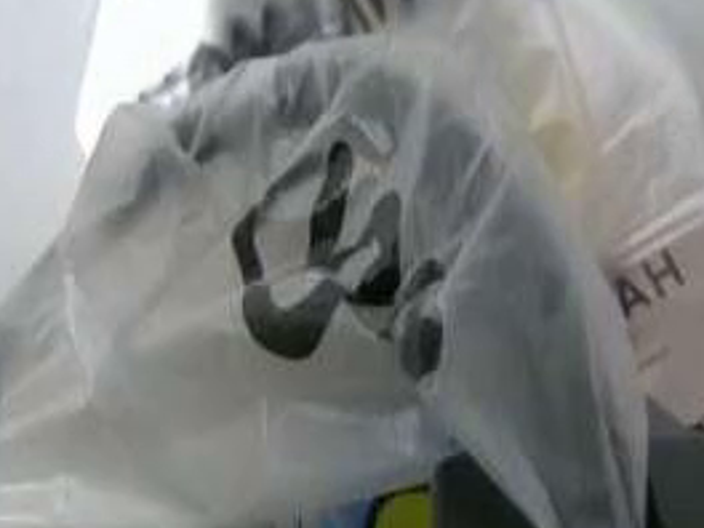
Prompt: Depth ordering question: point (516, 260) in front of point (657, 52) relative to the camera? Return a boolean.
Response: true

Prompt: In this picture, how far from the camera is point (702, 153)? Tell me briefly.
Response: Maybe 354 mm.

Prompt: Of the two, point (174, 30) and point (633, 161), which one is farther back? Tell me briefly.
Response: Looks like point (174, 30).

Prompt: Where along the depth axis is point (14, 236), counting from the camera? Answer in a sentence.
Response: The camera is 532 mm from point (14, 236).

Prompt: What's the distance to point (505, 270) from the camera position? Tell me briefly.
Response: 98 mm or so.

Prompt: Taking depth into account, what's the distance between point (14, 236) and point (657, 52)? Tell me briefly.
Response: Around 367 mm, point to point.

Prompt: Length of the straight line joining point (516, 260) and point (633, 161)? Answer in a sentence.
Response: That's roughly 283 mm.

